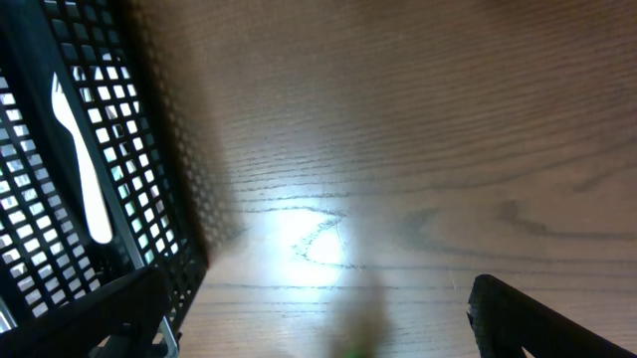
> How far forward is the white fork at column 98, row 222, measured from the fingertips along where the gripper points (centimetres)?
17.3 cm
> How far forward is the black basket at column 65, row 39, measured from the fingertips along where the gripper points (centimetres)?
12.0 cm
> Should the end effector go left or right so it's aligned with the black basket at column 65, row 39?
Left
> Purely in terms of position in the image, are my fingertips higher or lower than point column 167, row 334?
Higher
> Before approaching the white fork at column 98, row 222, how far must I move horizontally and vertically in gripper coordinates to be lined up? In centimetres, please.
Left: 19.8 cm, down: 8.6 cm
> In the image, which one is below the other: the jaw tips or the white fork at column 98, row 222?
The jaw tips
